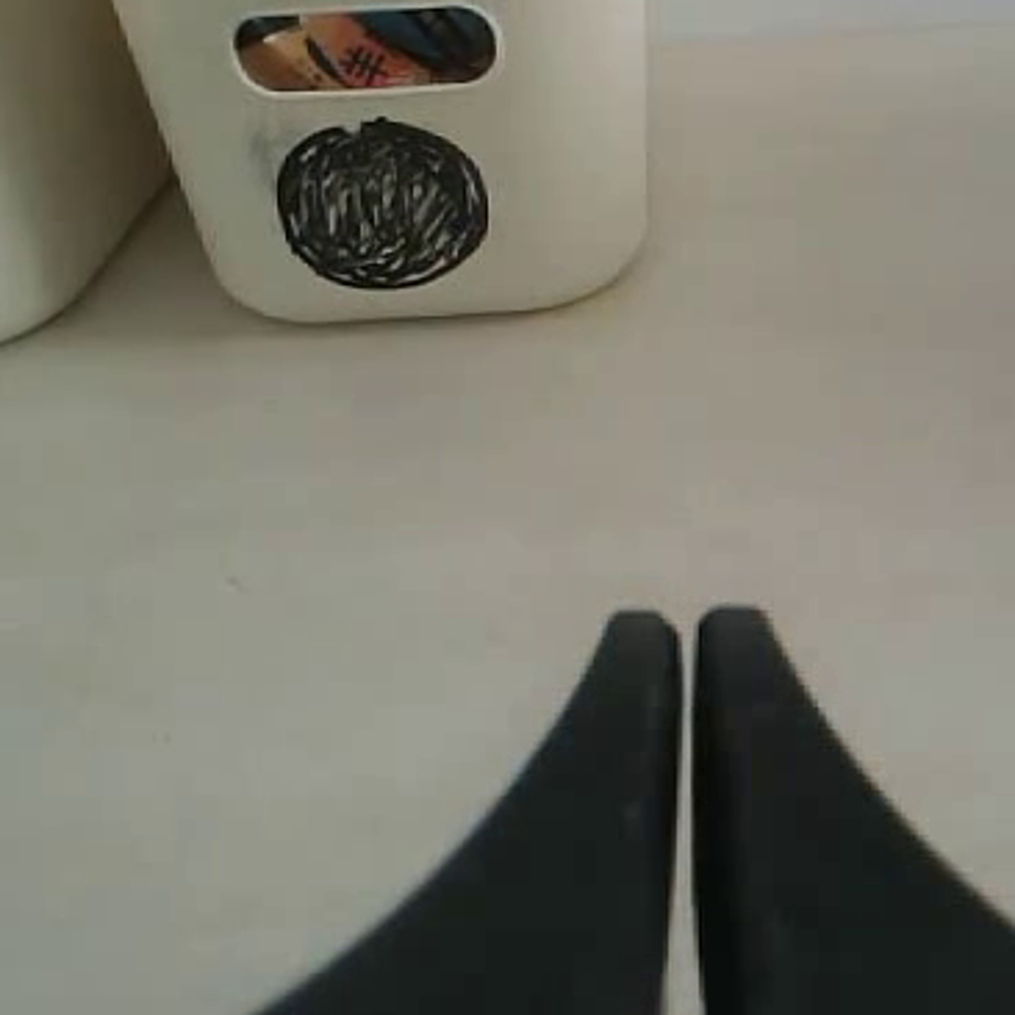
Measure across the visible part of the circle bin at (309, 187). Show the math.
Real size ≈ 16.0 cm
Edges: (131, 44), (646, 16)
Size in the image = sqrt((646 - 131)^2 + (44 - 16)^2) = 516 px
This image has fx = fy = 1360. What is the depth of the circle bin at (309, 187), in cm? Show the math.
Depth = focal length * real size / size in the image = 1360 * 16.0 / 516 = 42.2 cm
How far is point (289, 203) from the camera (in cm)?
45.1
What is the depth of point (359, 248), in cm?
46.2
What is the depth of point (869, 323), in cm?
47.6
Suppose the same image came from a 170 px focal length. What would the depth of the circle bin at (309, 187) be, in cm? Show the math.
Depth = focal length * real size / size in the image = 170 * 16.0 / 516 = 5.3 cm
